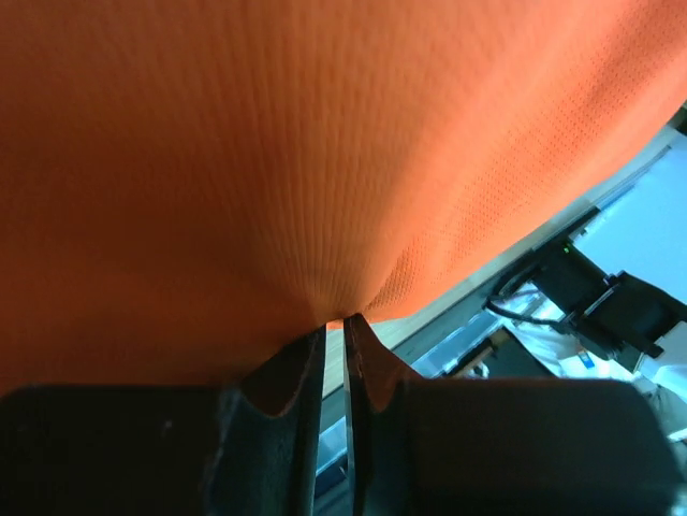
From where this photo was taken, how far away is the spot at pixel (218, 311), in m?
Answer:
I'd estimate 0.111 m.
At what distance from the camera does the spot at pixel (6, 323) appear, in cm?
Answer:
The spot at pixel (6, 323) sits about 8.3 cm away.
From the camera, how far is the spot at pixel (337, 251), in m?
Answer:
I'd estimate 0.109 m.
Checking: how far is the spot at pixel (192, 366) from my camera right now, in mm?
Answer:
I'd estimate 123 mm.
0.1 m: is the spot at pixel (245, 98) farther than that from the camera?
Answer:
No.
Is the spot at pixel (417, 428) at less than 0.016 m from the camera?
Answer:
No.
